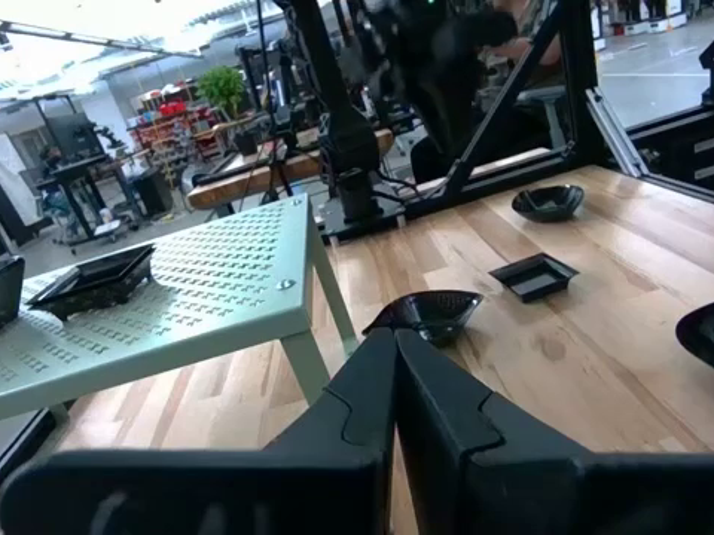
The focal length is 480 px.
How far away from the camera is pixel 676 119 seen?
0.731m

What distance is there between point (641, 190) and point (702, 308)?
0.373 metres

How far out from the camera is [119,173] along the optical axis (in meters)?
3.974

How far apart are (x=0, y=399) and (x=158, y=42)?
4.565 m

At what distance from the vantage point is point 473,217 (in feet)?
2.472

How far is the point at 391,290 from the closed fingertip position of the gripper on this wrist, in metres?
0.486

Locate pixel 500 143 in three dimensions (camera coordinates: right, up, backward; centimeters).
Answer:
(27.6, 23.9, -92.7)

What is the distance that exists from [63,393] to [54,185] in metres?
4.231

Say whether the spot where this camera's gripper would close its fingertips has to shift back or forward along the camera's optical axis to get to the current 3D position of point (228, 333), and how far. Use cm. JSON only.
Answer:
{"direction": "forward", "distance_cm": 12.1}

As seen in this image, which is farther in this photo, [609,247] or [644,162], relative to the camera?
[644,162]

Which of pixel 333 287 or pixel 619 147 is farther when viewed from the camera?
pixel 619 147

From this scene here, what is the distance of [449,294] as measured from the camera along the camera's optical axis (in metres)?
0.469

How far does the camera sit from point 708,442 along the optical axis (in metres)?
0.277

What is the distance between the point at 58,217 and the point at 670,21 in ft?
16.652

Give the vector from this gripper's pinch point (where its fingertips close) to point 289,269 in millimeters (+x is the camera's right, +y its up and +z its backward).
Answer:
(-49, 19, -171)

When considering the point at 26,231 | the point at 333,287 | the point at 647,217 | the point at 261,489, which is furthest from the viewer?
the point at 26,231

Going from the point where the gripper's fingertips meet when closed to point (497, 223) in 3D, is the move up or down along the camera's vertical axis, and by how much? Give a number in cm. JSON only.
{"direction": "up", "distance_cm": 8.3}

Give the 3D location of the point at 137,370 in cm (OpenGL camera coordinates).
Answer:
(-11.0, -5.2, -24.0)

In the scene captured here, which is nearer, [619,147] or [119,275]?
[119,275]

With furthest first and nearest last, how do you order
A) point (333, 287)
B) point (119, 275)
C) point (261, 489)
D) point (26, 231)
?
1. point (26, 231)
2. point (333, 287)
3. point (119, 275)
4. point (261, 489)

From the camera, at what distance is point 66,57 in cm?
398.7

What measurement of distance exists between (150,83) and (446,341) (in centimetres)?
453.6

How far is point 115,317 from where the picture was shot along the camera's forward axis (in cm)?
29.9

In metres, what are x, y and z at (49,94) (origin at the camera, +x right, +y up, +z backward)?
(-2.533, 1.429, -3.944)

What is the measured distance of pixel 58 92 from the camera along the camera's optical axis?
4032mm

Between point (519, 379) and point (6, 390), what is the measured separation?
33.7 centimetres

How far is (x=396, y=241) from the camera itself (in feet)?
2.464
